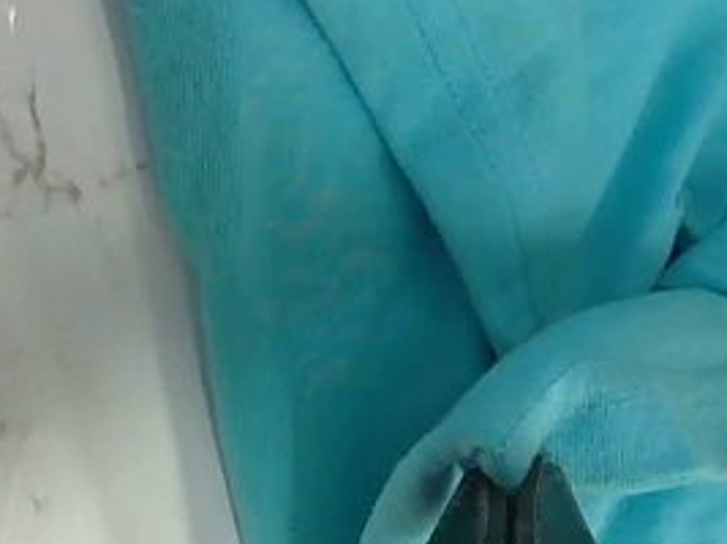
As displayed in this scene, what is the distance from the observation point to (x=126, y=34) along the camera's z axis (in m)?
0.144

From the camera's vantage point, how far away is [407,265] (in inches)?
7.11

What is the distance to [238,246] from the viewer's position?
157 mm

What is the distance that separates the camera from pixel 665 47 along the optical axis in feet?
0.668

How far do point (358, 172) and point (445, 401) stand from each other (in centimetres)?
4.9

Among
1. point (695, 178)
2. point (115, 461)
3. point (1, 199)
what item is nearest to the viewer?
point (1, 199)

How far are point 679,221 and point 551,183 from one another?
44mm

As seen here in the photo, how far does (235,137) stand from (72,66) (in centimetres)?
2.3

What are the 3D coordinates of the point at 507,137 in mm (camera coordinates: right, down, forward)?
(24, -22, 177)

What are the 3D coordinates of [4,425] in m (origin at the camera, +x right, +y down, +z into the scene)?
(-0.047, 0.020, 0.147)

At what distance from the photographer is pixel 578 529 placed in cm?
11.1

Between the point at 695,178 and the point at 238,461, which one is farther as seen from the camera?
the point at 695,178

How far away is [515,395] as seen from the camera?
0.151 m

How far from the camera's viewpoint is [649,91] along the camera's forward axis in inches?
7.99

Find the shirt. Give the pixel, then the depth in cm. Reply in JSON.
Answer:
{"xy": [537, 17], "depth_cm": 17.5}

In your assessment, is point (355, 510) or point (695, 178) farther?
point (695, 178)

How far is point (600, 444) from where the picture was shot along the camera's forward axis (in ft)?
0.522

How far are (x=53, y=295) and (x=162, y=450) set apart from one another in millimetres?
32
